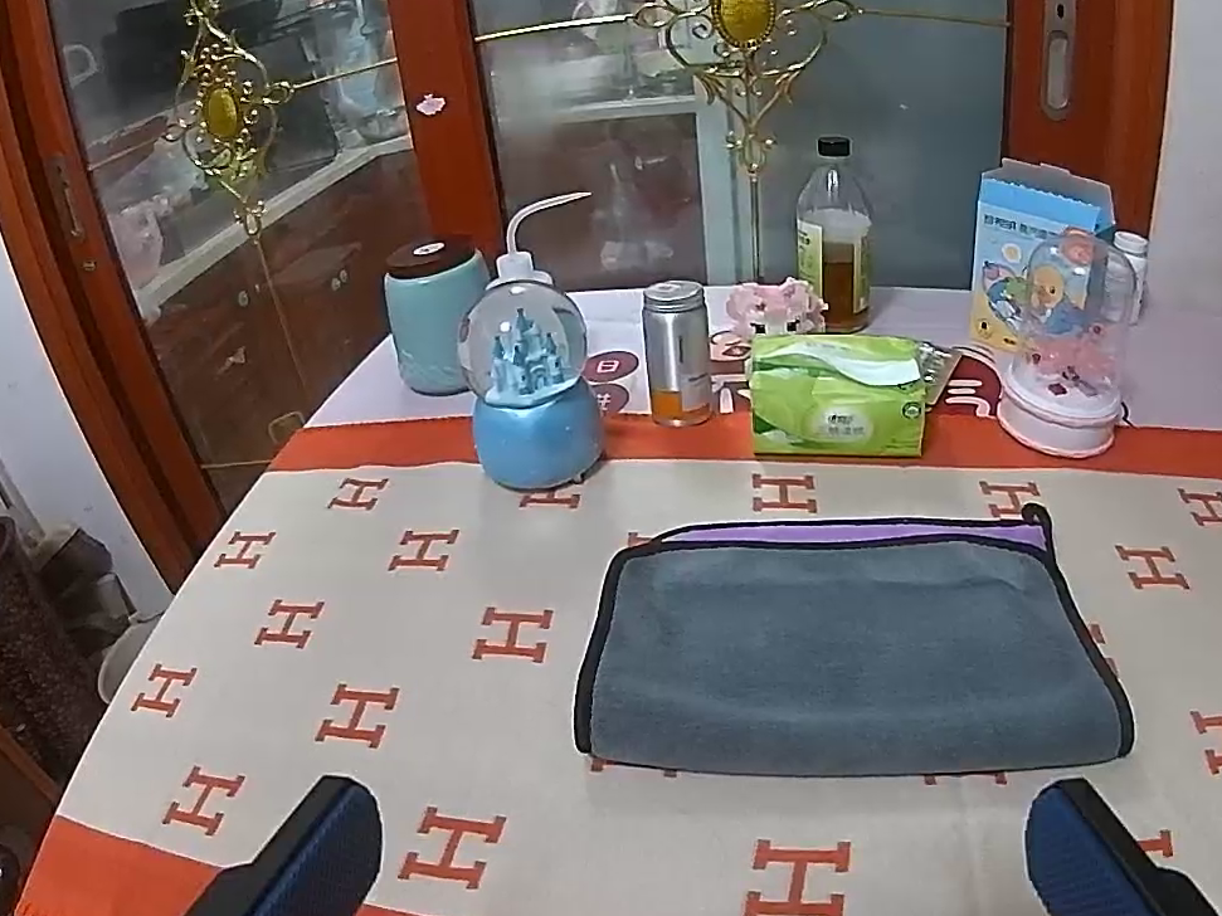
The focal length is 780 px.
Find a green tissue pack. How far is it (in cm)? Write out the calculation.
Location: (840, 394)
Edges: (750, 395), (926, 395)
Span in the image = 926 - 750 = 176 px
Physical span ≈ 13.3 cm
Depth = focal length * physical span / span in the image = 780 * 13.3 / 176 = 58.9 cm
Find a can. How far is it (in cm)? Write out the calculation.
Location: (676, 352)
Edges: (670, 280), (684, 426)
Span in the image = sqrt((684 - 670)^2 + (426 - 280)^2) = 147 px
Physical span ≈ 12.2 cm
Depth = focal length * physical span / span in the image = 780 * 12.2 / 147 = 64.7 cm
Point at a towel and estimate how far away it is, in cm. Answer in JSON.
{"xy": [852, 652], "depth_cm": 43.4}
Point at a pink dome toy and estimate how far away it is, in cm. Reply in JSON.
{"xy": [1066, 344], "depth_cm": 54.3}
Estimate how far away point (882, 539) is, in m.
0.511
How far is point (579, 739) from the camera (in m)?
0.390
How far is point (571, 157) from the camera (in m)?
0.830
